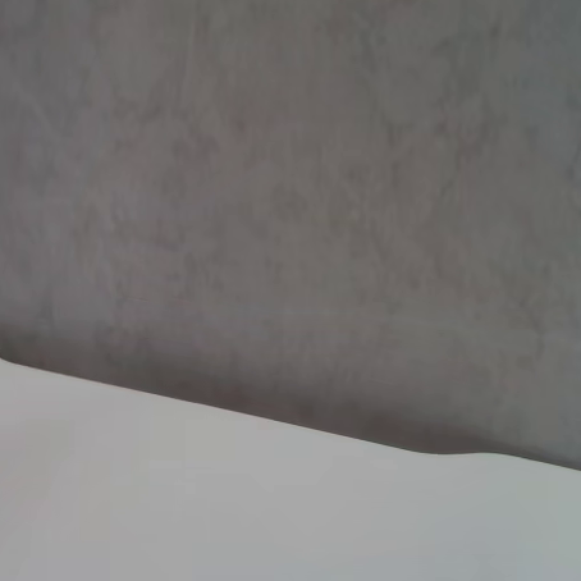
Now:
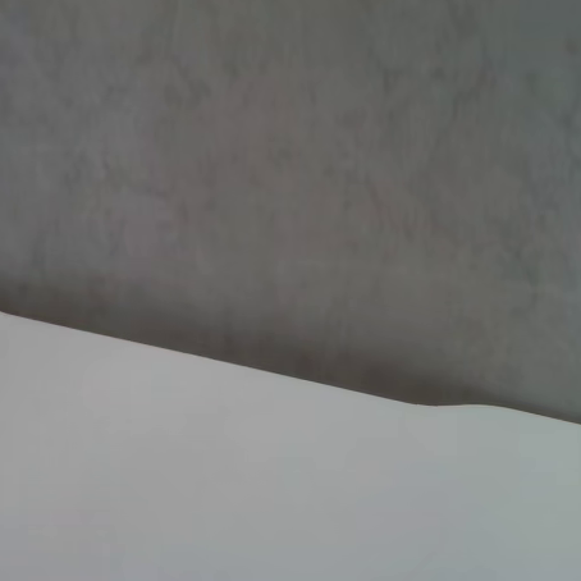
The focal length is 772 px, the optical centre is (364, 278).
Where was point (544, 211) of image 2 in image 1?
[548, 262]
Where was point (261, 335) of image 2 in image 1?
[268, 384]
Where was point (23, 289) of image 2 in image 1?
[30, 339]
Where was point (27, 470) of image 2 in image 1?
[36, 528]
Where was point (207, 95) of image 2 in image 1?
[215, 149]
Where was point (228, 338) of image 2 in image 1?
[234, 387]
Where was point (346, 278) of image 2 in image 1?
[352, 327]
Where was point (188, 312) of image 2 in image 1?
[195, 361]
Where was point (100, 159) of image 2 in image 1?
[108, 211]
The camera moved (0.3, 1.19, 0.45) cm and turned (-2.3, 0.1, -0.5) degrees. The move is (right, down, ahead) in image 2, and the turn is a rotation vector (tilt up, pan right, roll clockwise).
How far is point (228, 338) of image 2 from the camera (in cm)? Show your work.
Match in image 1: (234, 387)
Lens distortion: small
Without the rotation = (234, 387) rotated by (2.3, -0.1, 0.5) degrees = (232, 354)
Disparity in y = 354 - 338 = 16 px
Pixels from centre = 354 - 278 = 76 px
Depth = (focal length * move down - pixels from centre * move ahead) / disparity = (772 * 1.19 - 76 * 0.45) / 16 = (918.68 - 34.2) / 16 = 884.48 / 16 = 55.3 cm
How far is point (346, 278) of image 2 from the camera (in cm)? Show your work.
Match in image 1: (352, 327)
Lens distortion: small
Without the rotation = (352, 327) rotated by (2.3, -0.1, 0.5) degrees = (350, 296)
Disparity in y = 296 - 278 = 18 px
Pixels from centre = 296 - 278 = 18 px
Depth = (focal length * move down - pixels from centre * move ahead) / disparity = (772 * 1.19 - 18 * 0.45) / 18 = (918.68 - 8.1) / 18 = 910.58 / 18 = 50.6 cm
